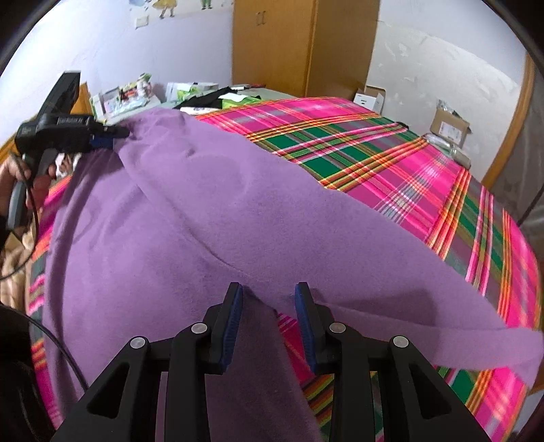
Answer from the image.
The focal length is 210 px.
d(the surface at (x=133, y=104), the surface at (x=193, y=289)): 116.5 cm
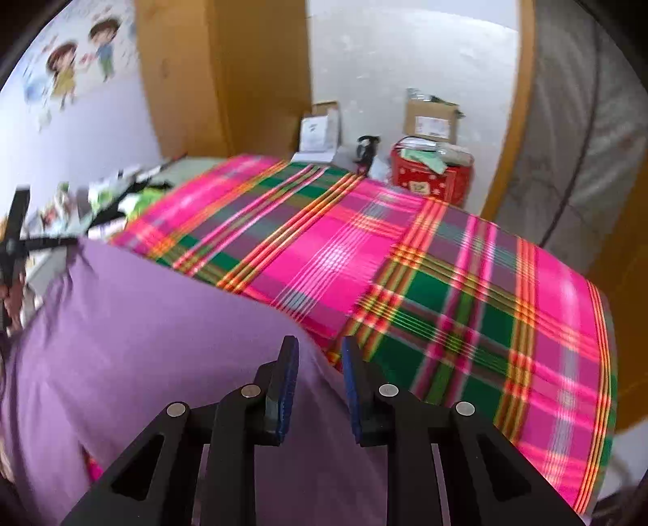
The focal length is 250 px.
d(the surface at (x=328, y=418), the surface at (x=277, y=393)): 7.7 cm
